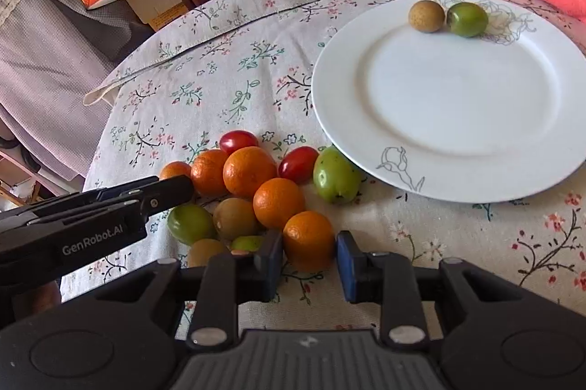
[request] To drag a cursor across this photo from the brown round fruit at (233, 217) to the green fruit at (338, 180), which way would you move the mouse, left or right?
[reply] Right
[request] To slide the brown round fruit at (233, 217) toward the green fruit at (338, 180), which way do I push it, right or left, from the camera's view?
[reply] Right
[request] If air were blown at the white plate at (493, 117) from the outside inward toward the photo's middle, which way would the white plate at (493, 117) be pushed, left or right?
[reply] Left
